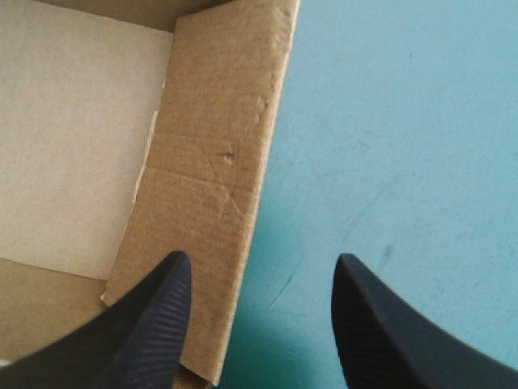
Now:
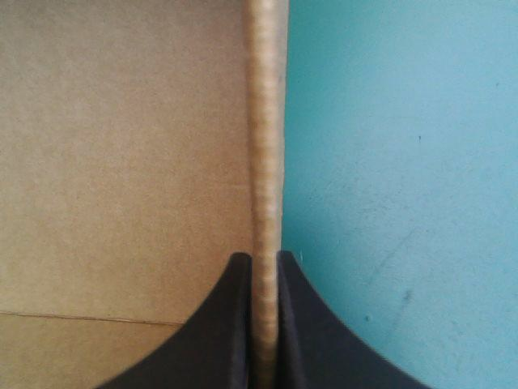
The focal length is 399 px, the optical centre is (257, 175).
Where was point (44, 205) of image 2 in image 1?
out of view
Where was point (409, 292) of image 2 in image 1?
[389, 247]
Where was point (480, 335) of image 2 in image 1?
[462, 292]
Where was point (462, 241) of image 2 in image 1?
[450, 187]
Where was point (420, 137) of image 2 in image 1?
[411, 55]
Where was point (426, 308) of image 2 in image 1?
[407, 265]
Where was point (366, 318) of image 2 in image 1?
hidden
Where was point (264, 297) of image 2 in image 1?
moved
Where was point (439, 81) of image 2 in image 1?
out of view
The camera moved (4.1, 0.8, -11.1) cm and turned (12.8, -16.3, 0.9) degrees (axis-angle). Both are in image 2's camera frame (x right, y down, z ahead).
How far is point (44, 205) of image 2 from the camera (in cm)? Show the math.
In image 1: out of view, so can't triangulate
Estimated depth ~ 18.6 cm
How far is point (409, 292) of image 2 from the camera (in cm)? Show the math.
In image 1: (389, 247)
Lens distortion: small
With the camera's turn undone = (389, 247) rotated by (-12.8, 16.3, -0.9) degrees = (552, 362)
Disparity in x = 552 - 409 = 143 px
Pixels from centre = 552 - 257 = 295 px
Depth = (focal length * move right - pixels from centre * move ahead) / disparity = (399 * 4.1 - 295 * (-11.1)) / 143 = (1635.9 - (-3274.5)) / 143 = 4910.4 / 143 = 34.3 cm
